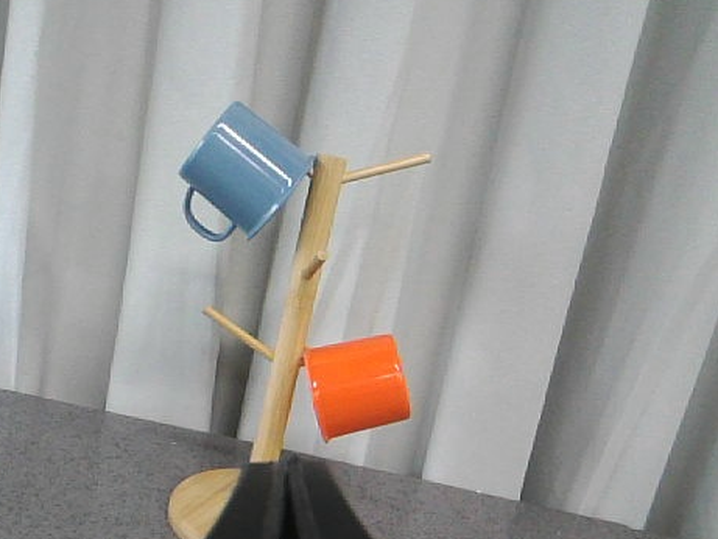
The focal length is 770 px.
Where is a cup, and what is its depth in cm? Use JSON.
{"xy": [245, 167], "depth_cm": 49.4}
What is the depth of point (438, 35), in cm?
63.5
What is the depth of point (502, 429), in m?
0.71
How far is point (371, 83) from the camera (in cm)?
64.5
